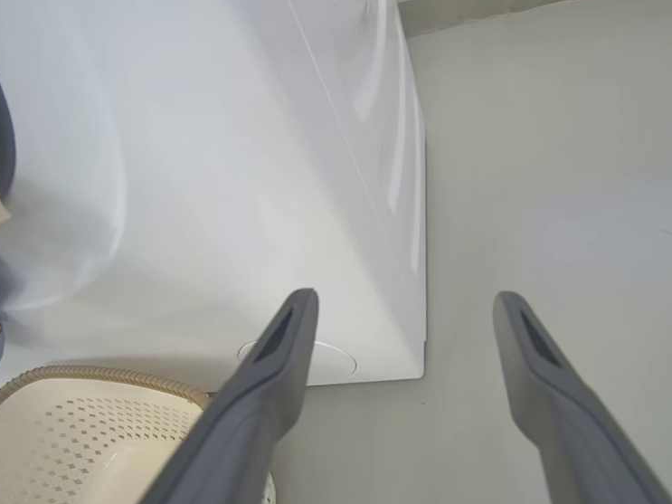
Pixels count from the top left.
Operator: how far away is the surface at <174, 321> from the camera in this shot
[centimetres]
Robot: 40.2 cm.
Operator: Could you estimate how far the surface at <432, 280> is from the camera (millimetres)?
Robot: 545 mm.
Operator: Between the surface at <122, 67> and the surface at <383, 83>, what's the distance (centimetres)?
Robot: 28.0 cm.
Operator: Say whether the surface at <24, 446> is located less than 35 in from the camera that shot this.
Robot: Yep.
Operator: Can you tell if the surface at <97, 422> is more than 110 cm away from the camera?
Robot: Nope.
